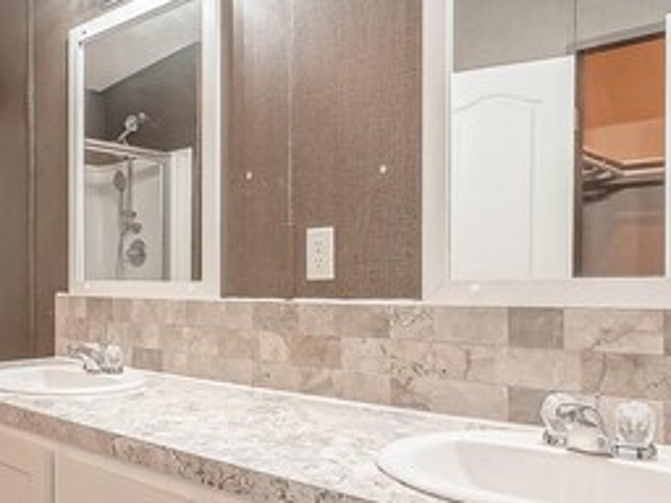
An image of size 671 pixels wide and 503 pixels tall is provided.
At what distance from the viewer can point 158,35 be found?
1916mm

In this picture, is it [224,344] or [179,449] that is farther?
[224,344]

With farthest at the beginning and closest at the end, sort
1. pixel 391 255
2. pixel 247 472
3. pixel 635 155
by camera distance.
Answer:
pixel 391 255 > pixel 635 155 > pixel 247 472

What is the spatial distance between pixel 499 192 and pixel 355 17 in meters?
0.50

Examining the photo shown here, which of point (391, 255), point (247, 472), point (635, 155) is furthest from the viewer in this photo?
point (391, 255)

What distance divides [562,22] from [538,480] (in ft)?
2.49

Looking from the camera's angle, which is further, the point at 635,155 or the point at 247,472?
the point at 635,155

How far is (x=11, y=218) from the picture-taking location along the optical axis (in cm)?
244

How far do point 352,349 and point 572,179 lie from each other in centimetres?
51

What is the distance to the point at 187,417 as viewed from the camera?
4.22 feet

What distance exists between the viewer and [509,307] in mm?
1304

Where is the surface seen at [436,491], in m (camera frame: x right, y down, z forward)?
(0.11, 0.28, 0.87)

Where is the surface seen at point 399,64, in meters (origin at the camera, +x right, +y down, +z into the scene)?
(0.11, -0.37, 1.47)

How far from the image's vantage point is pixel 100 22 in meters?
2.05

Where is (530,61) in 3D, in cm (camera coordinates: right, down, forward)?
(32, -33, 134)

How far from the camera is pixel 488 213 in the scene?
4.45 feet

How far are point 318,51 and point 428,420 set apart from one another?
2.68 ft

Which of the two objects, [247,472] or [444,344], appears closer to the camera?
[247,472]

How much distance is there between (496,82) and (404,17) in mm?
242

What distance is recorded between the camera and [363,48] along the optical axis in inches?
60.1

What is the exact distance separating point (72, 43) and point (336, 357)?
4.51 feet

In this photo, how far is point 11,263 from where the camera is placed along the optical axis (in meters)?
2.43

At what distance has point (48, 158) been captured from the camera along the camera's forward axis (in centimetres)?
227
